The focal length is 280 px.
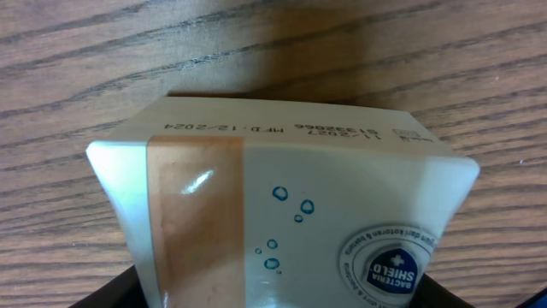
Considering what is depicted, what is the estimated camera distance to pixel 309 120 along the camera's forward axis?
0.07 metres

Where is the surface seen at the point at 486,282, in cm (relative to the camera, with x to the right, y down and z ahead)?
(9.5, 5.7, 12.1)

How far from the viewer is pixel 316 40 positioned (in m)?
0.08

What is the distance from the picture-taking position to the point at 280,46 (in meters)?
0.08

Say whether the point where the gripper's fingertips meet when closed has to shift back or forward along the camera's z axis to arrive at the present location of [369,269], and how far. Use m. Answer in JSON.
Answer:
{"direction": "back", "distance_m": 0.035}

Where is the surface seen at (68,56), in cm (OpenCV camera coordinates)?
(-5.9, -2.8, 8.0)

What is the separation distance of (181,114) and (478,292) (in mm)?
147

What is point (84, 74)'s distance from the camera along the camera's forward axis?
8.2 cm

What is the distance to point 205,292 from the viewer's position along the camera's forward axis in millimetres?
64

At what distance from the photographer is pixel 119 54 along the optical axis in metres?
0.08

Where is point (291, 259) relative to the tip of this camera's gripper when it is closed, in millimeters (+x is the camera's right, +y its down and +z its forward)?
(5, -12, -35)

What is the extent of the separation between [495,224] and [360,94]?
0.258 feet

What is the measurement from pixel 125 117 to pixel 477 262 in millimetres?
148

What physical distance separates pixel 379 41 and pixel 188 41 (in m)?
0.05

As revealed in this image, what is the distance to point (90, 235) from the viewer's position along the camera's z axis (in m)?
0.11

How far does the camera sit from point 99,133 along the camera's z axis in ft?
0.30

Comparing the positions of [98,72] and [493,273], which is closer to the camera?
[98,72]

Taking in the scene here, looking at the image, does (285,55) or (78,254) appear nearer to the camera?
(285,55)

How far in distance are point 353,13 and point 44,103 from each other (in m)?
0.10

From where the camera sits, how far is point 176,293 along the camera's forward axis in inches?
2.53

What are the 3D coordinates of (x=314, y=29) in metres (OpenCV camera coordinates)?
(0.012, -0.035, 0.077)

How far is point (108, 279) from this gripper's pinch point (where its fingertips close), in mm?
77

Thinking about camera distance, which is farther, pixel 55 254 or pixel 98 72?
pixel 55 254

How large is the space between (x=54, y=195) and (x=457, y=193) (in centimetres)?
12.5

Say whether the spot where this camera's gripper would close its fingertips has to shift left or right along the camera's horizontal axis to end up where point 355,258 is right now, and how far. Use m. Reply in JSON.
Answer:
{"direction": "right", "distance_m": 0.018}
